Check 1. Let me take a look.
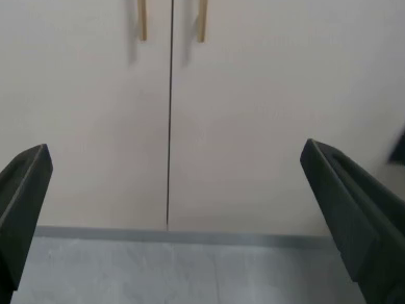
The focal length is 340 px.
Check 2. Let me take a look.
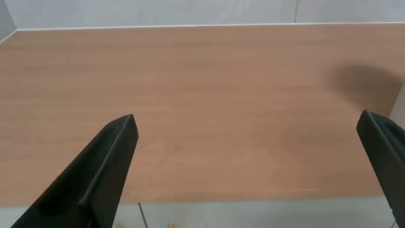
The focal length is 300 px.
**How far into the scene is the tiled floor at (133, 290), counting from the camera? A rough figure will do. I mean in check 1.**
That's 754 mm.

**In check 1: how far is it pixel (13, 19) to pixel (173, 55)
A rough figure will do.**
Close to 231 mm.

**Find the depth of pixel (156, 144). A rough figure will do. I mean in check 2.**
Depth: 455 mm.

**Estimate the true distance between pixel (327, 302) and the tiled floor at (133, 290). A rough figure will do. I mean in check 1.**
It's about 446 mm.

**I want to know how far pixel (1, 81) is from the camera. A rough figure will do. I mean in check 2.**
Depth: 635 mm.

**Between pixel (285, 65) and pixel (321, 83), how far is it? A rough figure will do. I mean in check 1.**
Approximately 68 mm.

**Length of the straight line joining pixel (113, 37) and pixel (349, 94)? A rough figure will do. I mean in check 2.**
roughly 578 mm

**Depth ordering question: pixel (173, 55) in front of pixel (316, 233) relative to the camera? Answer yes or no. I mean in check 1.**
Yes

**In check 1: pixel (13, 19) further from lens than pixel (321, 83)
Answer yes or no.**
No

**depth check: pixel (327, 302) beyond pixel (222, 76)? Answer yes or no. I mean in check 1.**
Yes

